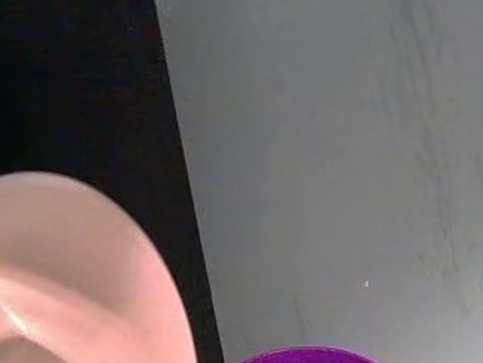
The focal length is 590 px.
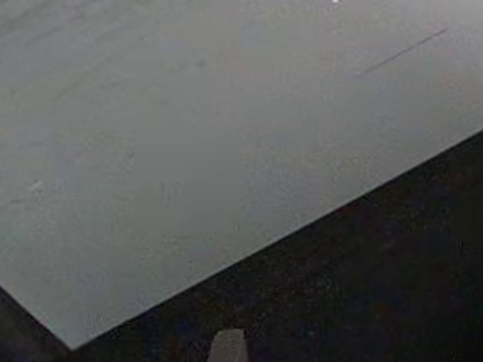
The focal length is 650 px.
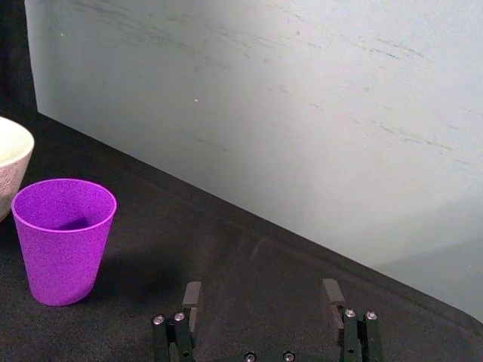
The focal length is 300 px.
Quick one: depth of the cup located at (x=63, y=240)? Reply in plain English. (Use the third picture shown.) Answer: The depth of the cup located at (x=63, y=240) is 18.1 cm.
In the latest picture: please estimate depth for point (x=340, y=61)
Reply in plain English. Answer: From where the picture was taken, point (x=340, y=61) is about 59.2 cm away.
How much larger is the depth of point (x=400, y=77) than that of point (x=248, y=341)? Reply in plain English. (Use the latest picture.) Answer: Subtracting the depth of point (x=248, y=341) from that of point (x=400, y=77) gives 30.7 cm.
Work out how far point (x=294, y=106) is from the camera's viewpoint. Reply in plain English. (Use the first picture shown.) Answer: Point (x=294, y=106) has a depth from the camera of 73.8 cm.
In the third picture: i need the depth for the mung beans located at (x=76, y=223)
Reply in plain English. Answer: The camera is separated from the mung beans located at (x=76, y=223) by 24.4 cm.
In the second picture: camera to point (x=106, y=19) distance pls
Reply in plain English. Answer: The distance between the lens and point (x=106, y=19) is 64.5 cm.
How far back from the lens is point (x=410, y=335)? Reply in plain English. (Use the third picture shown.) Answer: From the lens, point (x=410, y=335) is about 32.3 cm away.
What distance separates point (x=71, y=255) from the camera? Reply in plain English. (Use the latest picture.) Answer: The scene depth at point (x=71, y=255) is 19.3 cm.
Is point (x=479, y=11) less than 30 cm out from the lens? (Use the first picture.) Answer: No
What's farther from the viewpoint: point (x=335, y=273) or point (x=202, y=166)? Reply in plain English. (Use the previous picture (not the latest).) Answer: In terms of distance to the camera, between point (x=335, y=273) and point (x=202, y=166) the larger belongs to point (x=202, y=166).
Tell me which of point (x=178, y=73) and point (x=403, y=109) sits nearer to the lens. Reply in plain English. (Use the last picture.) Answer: Between point (x=178, y=73) and point (x=403, y=109), the one more in the foreground is point (x=403, y=109).
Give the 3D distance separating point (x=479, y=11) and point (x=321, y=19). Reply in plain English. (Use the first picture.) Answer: Straight-line distance, point (x=479, y=11) to point (x=321, y=19): 18.2 cm.
